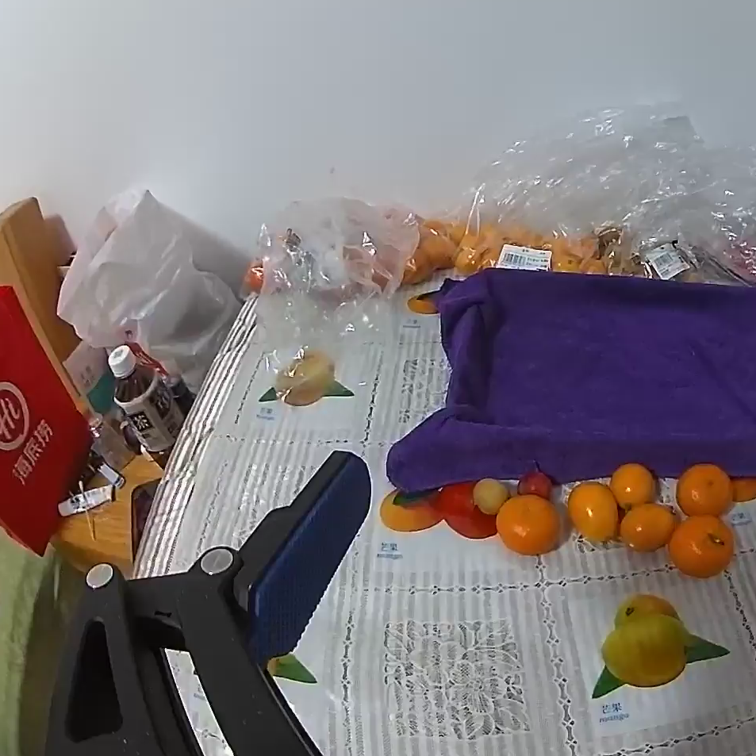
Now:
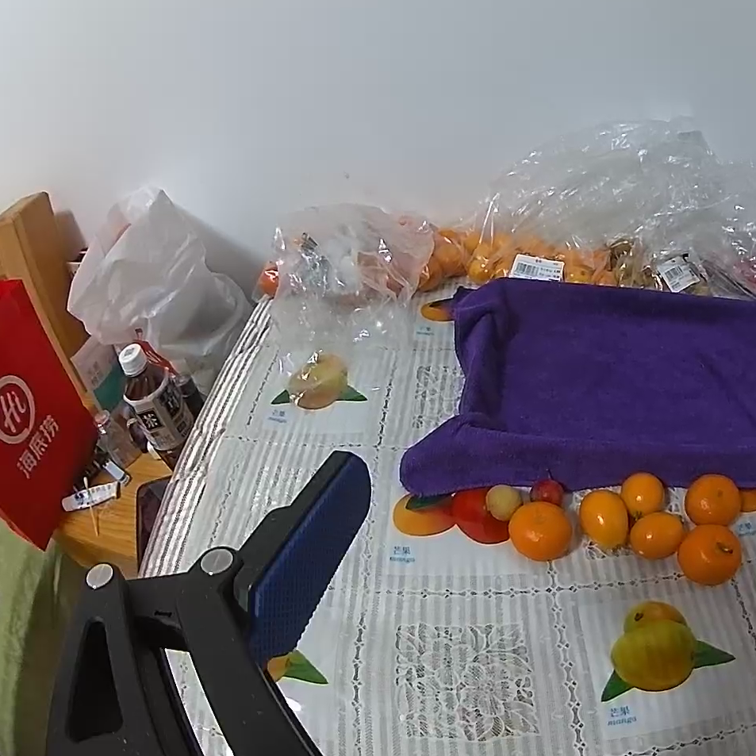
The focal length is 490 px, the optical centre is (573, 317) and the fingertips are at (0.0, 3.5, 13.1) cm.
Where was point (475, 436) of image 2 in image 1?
[461, 429]
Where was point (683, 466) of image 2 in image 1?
[674, 456]
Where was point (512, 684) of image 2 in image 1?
[502, 681]
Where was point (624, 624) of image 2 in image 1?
[615, 619]
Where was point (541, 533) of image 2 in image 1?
[528, 527]
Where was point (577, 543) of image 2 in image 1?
[566, 536]
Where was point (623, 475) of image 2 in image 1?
[613, 466]
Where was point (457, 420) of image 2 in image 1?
[443, 414]
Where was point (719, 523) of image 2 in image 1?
[710, 514]
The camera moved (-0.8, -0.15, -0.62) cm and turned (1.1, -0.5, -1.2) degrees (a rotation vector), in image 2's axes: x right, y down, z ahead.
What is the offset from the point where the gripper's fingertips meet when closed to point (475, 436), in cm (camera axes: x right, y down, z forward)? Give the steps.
In image 1: (461, 429)
Lens distortion: too large to triangulate
Depth ~ 32.9 cm
Right of the camera ~ -6.8 cm
Down from the camera ~ 8.3 cm
From the fingertips = (right, down, depth) - fingertips = (-6.8, 8.3, 32.9) - (0.0, 3.5, 13.1) = (-6.8, 4.8, 19.8) cm
Between the fingers? no
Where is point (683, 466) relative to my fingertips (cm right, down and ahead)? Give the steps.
In image 1: (674, 456)
Lens distortion: small
Without the rotation = (674, 456) rotated by (-1.1, 0.5, 1.2) degrees = (676, 469)
Parallax in x = 676 - 683 = -7 px, too small to triangulate
Depth ~ 34.1 cm
Right of the camera ~ 8.0 cm
Down from the camera ~ 10.9 cm
From the fingertips = (right, down, depth) - fingertips = (8.0, 10.9, 34.1) - (0.0, 3.5, 13.1) = (8.0, 7.4, 21.0) cm
Between the fingers? no
